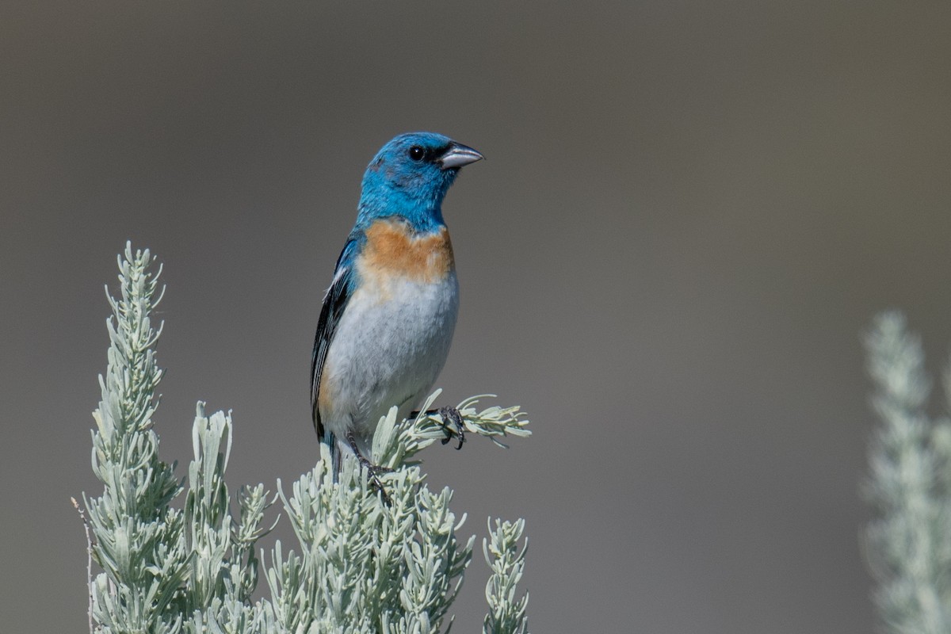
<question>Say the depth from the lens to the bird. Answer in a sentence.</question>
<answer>The depth is 46.3 cm.</answer>
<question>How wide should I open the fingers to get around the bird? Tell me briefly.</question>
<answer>Around 4.3 cm, I'd say.</answer>
